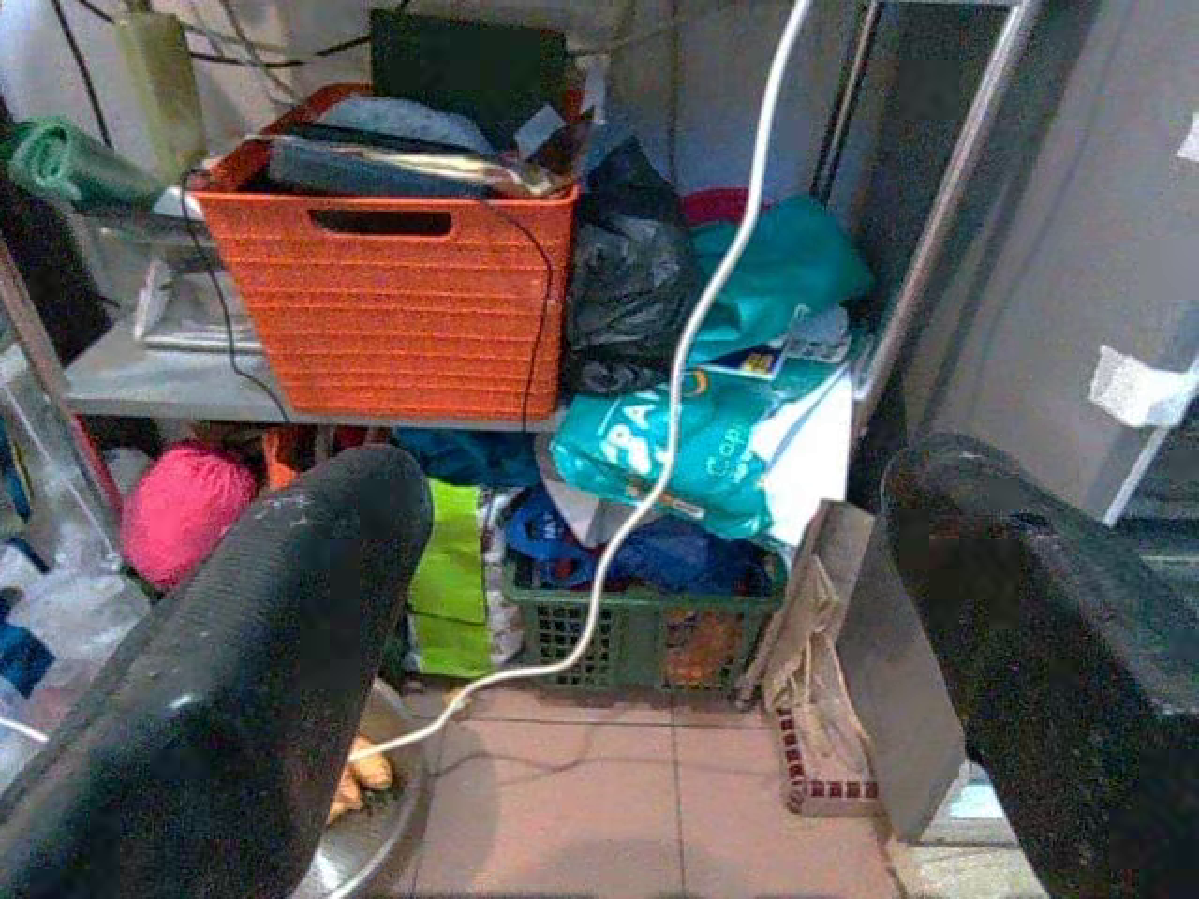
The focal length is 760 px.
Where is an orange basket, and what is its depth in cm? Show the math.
Pixel: (398, 308)
Opposite edges: (230, 272), (562, 306)
Apparent size = sqrt((562 - 230)**2 + (306 - 272)**2) = 334 px
Actual size ~ 26.4 cm
Distance from the camera = focal length * actual size / apparent size = 760 * 26.4 / 334 = 60.1 cm
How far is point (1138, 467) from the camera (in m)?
0.486
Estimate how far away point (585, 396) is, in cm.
68.9
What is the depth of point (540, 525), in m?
0.847
